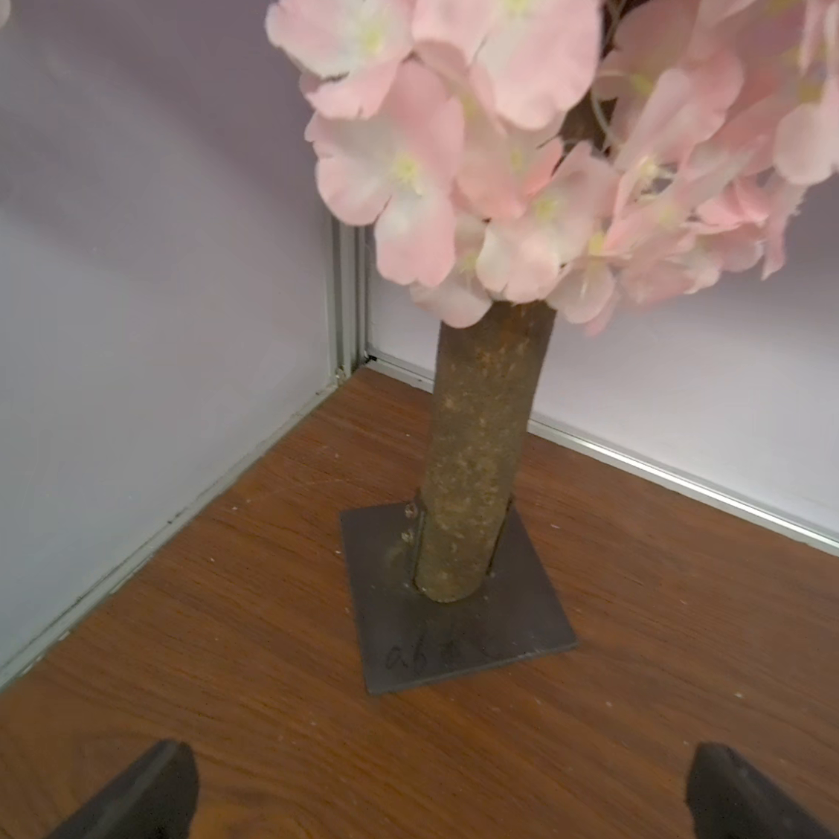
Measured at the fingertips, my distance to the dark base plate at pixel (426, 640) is 23.3 cm.
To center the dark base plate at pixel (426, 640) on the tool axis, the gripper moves 0.8 cm to the left and 15.5 cm down.
